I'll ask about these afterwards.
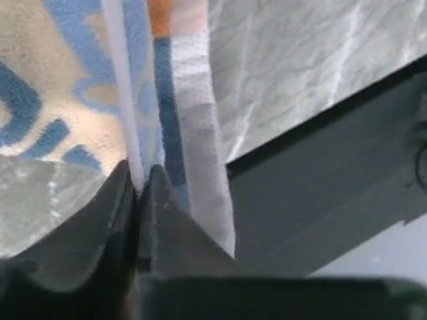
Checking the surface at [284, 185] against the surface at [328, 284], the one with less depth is the surface at [328, 284].
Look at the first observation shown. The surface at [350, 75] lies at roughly 24 cm from the camera.
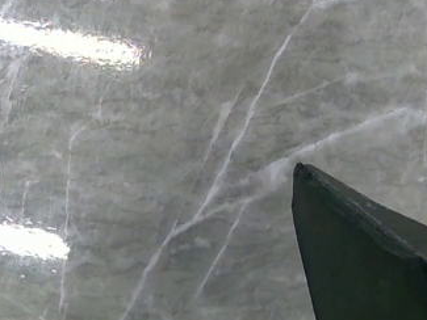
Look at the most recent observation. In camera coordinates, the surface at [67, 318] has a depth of 28 cm.
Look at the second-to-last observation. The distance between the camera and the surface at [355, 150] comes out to 27 cm.
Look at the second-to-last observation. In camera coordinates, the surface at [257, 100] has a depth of 22 cm.
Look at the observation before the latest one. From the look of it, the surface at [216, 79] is 20 cm from the camera.
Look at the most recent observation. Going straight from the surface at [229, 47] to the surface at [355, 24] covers 7 cm.
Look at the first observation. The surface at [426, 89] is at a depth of 27 cm.
